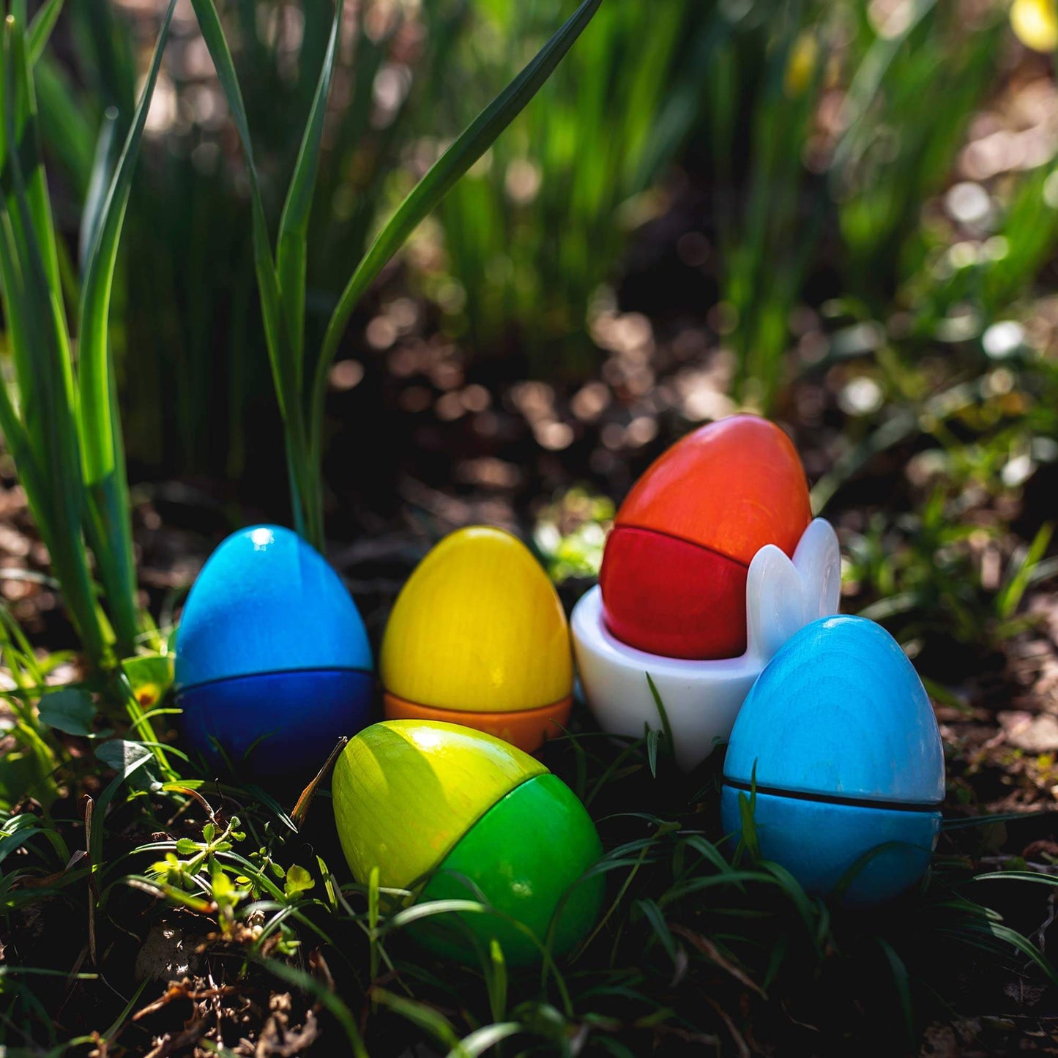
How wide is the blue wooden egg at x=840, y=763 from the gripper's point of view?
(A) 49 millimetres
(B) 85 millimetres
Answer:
A
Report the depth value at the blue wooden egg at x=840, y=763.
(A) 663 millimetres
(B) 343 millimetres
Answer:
B
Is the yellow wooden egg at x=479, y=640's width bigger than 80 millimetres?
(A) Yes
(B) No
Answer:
B
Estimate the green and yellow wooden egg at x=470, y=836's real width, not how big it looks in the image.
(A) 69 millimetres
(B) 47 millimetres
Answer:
B
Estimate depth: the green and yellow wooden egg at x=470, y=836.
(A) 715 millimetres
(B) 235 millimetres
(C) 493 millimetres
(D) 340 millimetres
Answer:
D
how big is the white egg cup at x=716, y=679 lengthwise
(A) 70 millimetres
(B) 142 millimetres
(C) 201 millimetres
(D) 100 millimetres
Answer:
A
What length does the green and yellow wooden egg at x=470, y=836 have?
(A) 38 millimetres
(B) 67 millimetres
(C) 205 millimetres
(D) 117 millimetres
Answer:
B
